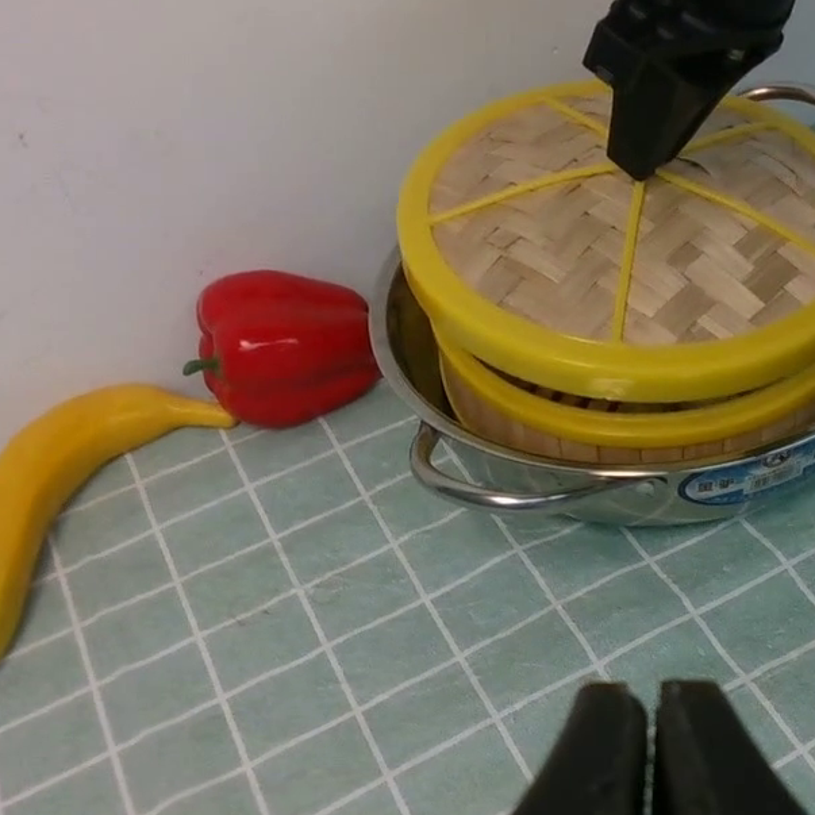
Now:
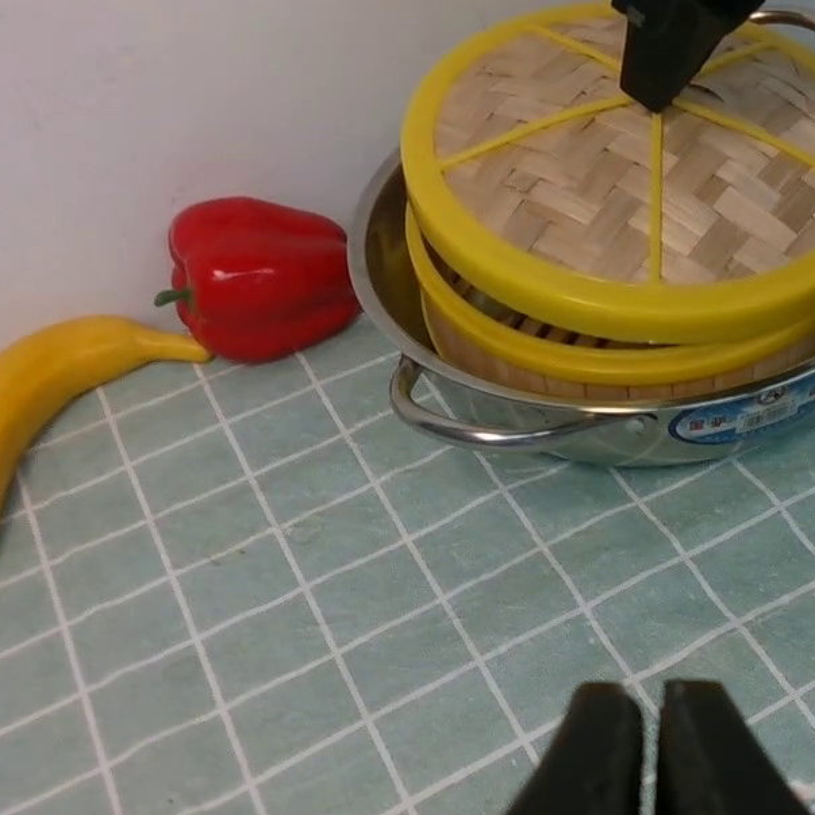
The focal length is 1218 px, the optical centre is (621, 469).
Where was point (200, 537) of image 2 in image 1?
[225, 598]
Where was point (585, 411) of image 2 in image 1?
[598, 475]
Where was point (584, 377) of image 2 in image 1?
[597, 440]
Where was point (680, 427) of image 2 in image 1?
[689, 489]
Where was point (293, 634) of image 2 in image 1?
[316, 692]
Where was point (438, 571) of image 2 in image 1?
[455, 629]
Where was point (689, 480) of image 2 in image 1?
[699, 539]
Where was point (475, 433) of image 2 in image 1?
[491, 497]
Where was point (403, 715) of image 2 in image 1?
[422, 772]
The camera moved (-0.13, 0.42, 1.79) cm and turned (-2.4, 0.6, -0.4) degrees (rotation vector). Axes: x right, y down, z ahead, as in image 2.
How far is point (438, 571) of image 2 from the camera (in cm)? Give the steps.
Match in image 1: (455, 629)
Lens distortion: small
With the camera's turn undone = (455, 629) rotated by (2.4, -0.6, 0.4) degrees = (442, 576)
Parallax in y = 576 - 571 = 5 px, too small to triangulate
Estimated depth: about 51.1 cm
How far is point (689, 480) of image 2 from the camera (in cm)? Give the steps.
Match in image 1: (699, 539)
Lens distortion: small
With the camera's turn undone = (699, 539) rotated by (2.4, -0.6, 0.4) degrees = (686, 488)
Parallax in y = 488 - 480 = 8 px, too small to triangulate
Estimated depth: about 53.4 cm
